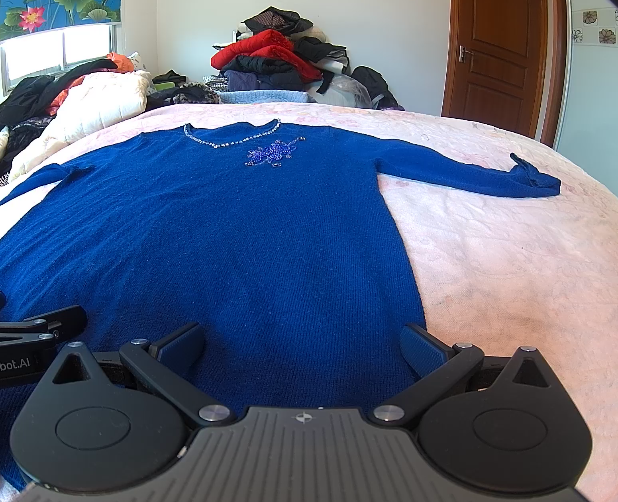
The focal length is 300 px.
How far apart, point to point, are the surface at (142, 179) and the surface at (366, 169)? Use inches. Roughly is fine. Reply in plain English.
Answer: The distance is about 10 inches.
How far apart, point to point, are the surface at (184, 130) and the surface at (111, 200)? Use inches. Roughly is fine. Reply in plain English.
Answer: The distance is about 10 inches.
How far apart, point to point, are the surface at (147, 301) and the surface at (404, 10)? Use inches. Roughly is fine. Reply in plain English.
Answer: The distance is about 101 inches.
